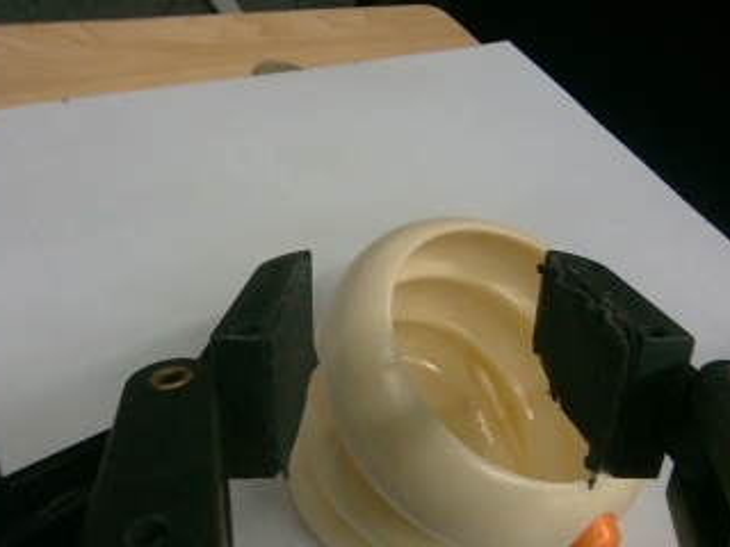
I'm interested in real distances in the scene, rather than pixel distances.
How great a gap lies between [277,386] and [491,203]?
0.28 m

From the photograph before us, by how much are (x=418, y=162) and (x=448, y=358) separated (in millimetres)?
167

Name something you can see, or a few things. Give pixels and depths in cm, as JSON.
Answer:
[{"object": "cup", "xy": [445, 377], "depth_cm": 20.6}]

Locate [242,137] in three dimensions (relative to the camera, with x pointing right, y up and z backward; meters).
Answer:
(-0.070, 0.079, -0.290)

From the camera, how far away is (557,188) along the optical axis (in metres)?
0.37

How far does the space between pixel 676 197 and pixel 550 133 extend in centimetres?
12.6

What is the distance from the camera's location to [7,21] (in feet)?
3.78

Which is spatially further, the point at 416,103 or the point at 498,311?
the point at 416,103

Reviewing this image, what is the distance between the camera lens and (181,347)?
20.7 centimetres

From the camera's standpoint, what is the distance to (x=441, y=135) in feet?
1.17

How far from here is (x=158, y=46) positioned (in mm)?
344

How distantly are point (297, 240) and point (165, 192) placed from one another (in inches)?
2.73

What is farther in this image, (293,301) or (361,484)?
(361,484)

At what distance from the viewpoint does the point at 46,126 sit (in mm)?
249

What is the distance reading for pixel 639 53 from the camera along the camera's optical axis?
848 millimetres

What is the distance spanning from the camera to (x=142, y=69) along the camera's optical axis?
1.066ft

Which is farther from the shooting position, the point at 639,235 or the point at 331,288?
the point at 639,235

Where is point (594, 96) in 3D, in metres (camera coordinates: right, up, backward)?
(0.445, 0.343, -0.944)
